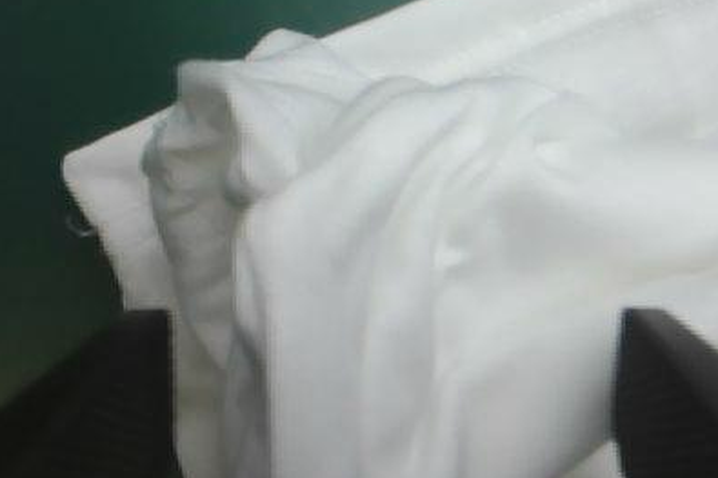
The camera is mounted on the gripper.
1. Which way is the T-shirt seen at (693, 109) from the gripper, left or right?
right
2. In the gripper frame, how far must I translate up or down so I'm aligned with the T-shirt seen at (693, 109)?
up by 0.9 centimeters
3. Distance the end effector must still advance to draw even with the T-shirt seen at (693, 109)?
7.9 centimeters
